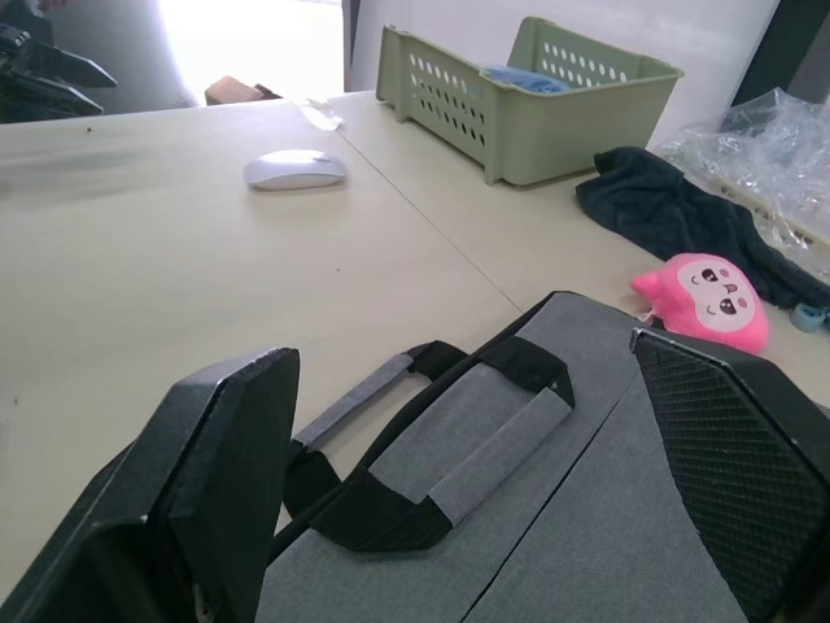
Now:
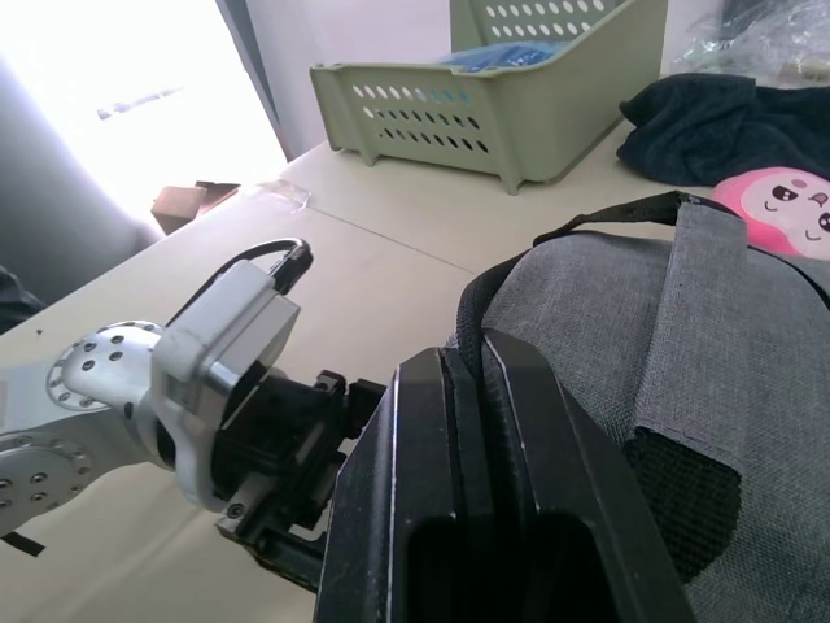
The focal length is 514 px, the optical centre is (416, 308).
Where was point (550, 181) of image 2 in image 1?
[520, 186]
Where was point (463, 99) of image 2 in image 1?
[481, 98]
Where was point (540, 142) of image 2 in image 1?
[521, 153]
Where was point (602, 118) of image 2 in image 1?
[580, 159]
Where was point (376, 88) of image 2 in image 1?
[426, 63]
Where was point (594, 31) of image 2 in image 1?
[596, 89]
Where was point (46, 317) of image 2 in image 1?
[96, 122]
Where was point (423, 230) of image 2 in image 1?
[411, 180]
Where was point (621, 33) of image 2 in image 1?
[618, 102]
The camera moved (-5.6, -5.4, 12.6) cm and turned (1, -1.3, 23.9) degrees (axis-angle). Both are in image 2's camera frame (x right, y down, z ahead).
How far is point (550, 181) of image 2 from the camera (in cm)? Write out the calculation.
Same point in image 1: (520, 186)
Lens distortion: small
Without the rotation = (520, 186) rotated by (-1, 1.3, -23.9) degrees = (475, 161)
Parallax in x = 475 - 550 = -75 px
Pixels from centre = 475 - 416 = 59 px
Depth = (focal length * move right - pixels from centre * move ahead) / parallax = (514 * (-5.6) - 59 * 12.6) / (-75) = (-2878.4 - 743.4) / (-75) = -3621.8 / (-75) = 48.3 cm
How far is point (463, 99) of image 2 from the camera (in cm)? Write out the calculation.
Same point in image 1: (481, 98)
Lens distortion: small
Without the rotation = (481, 98) rotated by (-1, 1.3, -23.9) degrees = (404, 97)
Parallax in x = 404 - 463 = -59 px
Pixels from centre = 404 - 416 = -12 px
Depth = (focal length * move right - pixels from centre * move ahead) / parallax = (514 * (-5.6) - (-12) * 12.6) / (-59) = (-2878.4 - (-151.2)) / (-59) = -2727.2 / (-59) = 46.2 cm
